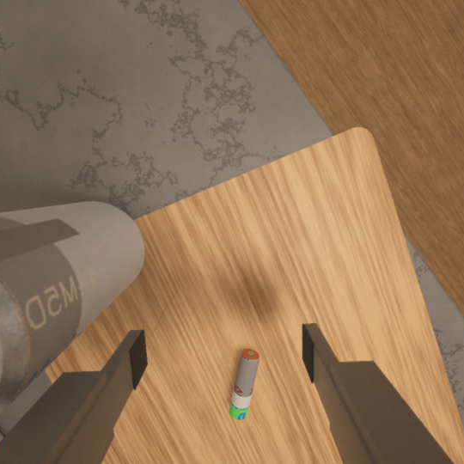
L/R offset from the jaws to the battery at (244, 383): 1.3 centimeters to the right
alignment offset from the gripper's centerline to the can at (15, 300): 5.7 centimeters to the left; 5.7 centimeters up
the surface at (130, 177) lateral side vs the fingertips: left
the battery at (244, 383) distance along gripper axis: 3.5 centimeters
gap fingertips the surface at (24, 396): 18.2 centimeters
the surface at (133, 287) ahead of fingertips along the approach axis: 4.7 centimeters
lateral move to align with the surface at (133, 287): 6.7 centimeters to the left
